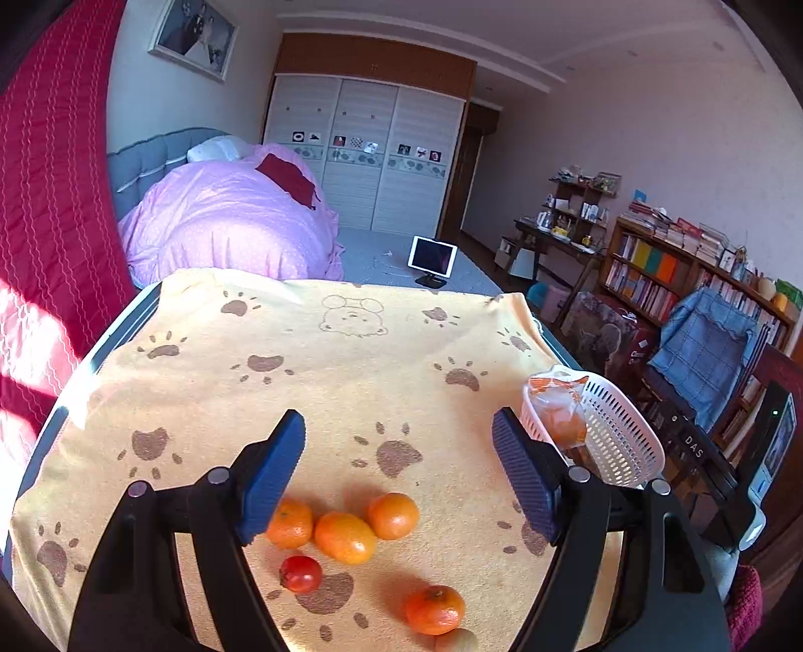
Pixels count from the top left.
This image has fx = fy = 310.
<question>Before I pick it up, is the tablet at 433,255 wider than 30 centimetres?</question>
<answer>Nope</answer>
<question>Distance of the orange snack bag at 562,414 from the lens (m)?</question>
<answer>Around 0.265 metres</answer>
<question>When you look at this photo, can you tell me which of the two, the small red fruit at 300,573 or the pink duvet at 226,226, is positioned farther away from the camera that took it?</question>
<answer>The pink duvet</answer>
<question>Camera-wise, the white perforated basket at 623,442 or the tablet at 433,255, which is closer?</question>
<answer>The white perforated basket</answer>
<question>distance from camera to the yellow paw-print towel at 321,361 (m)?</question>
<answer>Around 0.358 metres</answer>
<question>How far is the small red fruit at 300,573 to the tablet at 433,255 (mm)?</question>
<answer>Around 1522 millimetres</answer>
